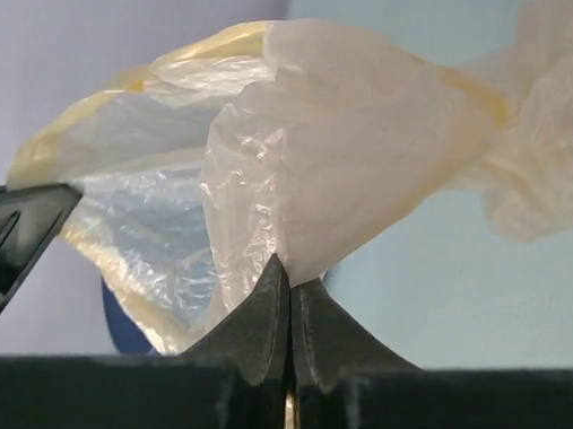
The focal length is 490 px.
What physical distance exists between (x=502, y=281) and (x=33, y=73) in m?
0.703

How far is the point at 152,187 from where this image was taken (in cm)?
26.8

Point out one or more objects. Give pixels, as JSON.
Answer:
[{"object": "film", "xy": [322, 172]}]

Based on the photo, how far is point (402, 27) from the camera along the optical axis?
677mm

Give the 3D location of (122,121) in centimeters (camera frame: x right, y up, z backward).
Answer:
(-8.9, 5.1, -26.6)

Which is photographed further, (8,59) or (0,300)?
(8,59)

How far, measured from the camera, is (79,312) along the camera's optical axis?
88.5 cm

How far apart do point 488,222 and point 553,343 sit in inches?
5.59

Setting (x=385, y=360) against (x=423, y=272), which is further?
(x=423, y=272)

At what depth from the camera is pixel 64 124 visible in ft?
0.906

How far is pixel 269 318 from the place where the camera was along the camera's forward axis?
9.3 cm

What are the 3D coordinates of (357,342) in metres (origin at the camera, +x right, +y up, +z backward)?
(0.012, -0.022, -0.083)

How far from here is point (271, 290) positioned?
0.109 m

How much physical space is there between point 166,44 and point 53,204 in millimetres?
610

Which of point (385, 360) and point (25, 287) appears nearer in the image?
point (385, 360)

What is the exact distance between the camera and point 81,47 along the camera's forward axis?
751 millimetres

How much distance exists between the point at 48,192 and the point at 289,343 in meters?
0.243

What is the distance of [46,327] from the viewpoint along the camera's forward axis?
0.859 meters
